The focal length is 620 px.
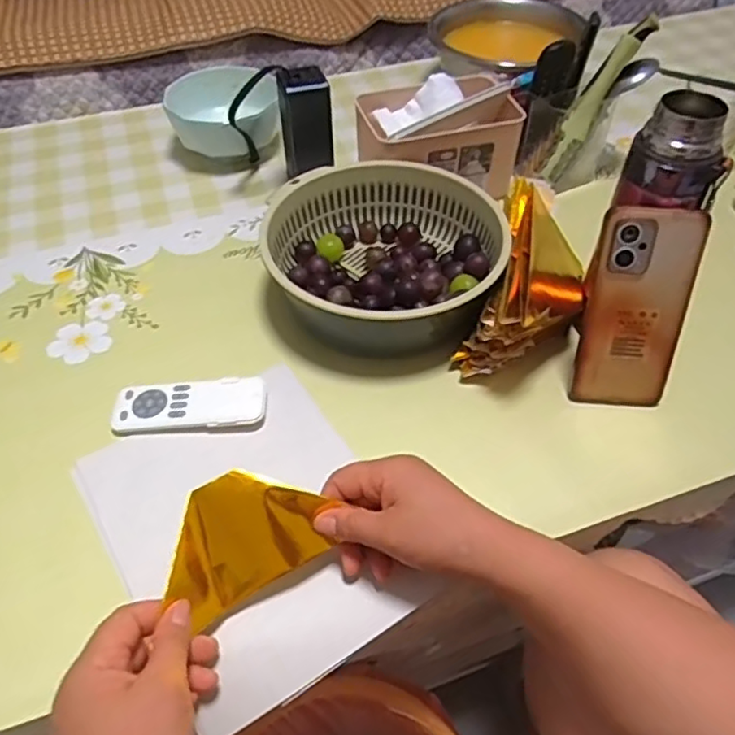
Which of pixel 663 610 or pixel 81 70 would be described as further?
pixel 81 70

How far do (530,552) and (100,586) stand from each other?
29.1cm

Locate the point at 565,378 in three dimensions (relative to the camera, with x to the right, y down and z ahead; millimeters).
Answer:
(173, 10, 544)

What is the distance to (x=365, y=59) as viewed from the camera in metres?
1.354

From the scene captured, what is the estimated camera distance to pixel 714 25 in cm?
105.1

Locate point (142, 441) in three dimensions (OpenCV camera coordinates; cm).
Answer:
(-18.7, 6.1, 52.0)

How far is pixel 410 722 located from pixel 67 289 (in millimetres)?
541

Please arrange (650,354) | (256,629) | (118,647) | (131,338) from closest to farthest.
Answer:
(118,647)
(256,629)
(650,354)
(131,338)

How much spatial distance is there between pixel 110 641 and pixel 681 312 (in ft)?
1.496

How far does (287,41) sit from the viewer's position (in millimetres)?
1273

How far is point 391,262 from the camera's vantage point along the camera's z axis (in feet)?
2.030

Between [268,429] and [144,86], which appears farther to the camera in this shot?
[144,86]

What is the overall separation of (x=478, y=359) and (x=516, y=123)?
28.5 cm

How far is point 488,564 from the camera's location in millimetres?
373

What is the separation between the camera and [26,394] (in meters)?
0.546

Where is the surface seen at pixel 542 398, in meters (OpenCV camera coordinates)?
(0.151, 0.027, 0.536)

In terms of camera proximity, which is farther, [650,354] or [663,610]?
[650,354]

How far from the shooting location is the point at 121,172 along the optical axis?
77.3 cm

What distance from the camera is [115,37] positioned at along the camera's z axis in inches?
48.05

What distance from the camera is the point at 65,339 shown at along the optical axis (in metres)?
0.594

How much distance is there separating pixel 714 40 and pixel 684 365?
0.696 m

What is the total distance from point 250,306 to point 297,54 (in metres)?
0.894

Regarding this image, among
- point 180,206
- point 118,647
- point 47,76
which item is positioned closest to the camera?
point 118,647
